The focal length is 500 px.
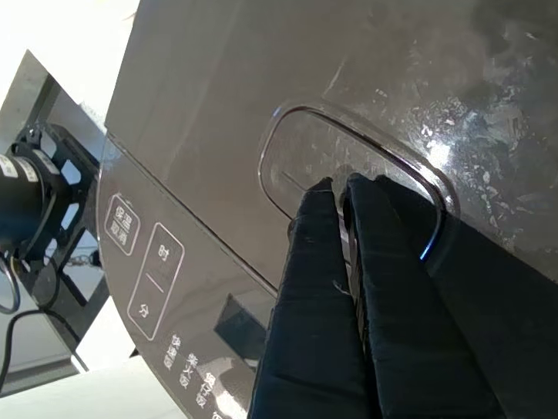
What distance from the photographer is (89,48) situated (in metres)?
0.531

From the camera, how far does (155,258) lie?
195 millimetres

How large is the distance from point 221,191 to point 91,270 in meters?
0.351

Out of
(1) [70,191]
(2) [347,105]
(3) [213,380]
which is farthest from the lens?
(1) [70,191]

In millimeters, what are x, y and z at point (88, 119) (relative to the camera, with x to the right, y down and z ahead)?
(-203, -95, 537)

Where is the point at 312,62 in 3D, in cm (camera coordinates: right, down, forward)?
(1.0, -4.6, 15.6)

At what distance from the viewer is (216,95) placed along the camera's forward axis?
182mm

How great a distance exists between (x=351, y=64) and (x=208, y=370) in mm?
113

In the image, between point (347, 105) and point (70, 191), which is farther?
point (70, 191)

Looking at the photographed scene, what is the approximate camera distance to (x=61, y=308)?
1.628 ft

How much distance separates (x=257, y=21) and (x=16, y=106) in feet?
1.827

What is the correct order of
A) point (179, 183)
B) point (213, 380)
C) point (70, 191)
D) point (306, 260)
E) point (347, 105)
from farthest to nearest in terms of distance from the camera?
point (70, 191)
point (179, 183)
point (213, 380)
point (347, 105)
point (306, 260)

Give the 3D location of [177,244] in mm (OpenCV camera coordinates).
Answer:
(-39, 14, 192)

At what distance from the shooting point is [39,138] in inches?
20.04

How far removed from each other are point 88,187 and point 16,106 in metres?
0.227

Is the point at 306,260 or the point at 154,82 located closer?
the point at 306,260

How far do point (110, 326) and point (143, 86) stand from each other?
334 millimetres

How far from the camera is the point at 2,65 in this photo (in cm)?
62.7

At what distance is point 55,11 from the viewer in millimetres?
567

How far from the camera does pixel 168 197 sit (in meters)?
0.198

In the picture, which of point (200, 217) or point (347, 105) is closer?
point (347, 105)

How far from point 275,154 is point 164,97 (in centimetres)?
6.0

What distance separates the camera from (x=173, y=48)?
194 mm
